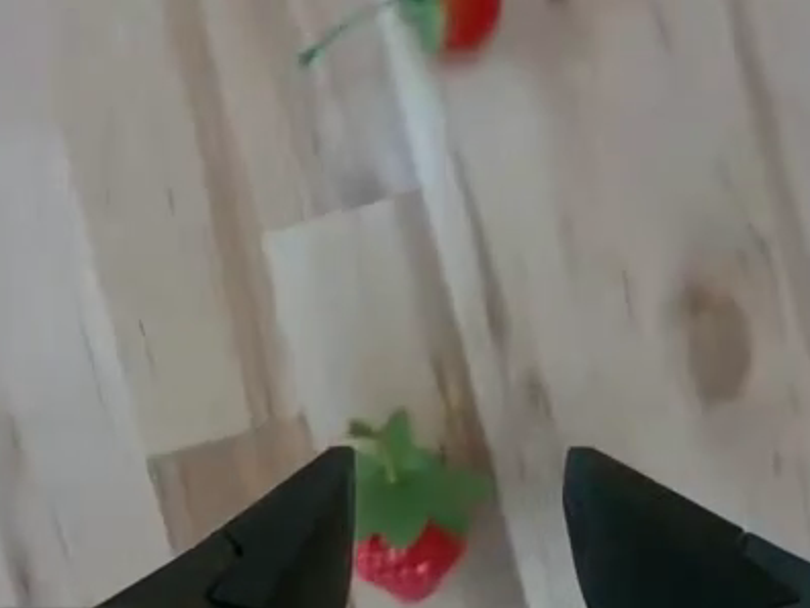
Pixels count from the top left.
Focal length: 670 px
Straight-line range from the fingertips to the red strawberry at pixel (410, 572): 59 mm.
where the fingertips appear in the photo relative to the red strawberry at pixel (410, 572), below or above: Above.
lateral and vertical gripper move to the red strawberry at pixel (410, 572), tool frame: Left: 11 mm, then down: 45 mm.
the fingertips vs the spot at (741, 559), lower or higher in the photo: Higher.
